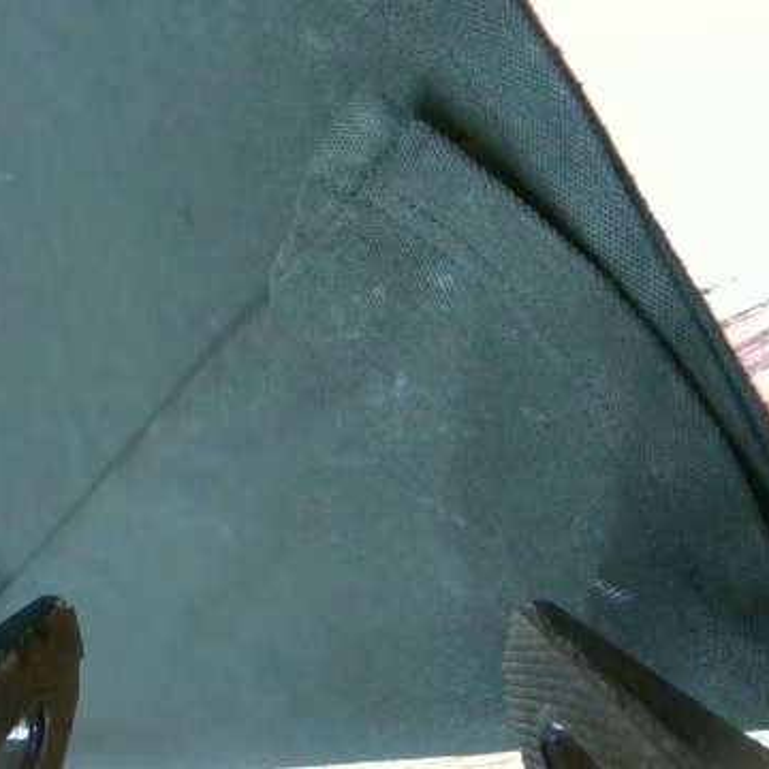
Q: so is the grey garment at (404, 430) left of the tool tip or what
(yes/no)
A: no
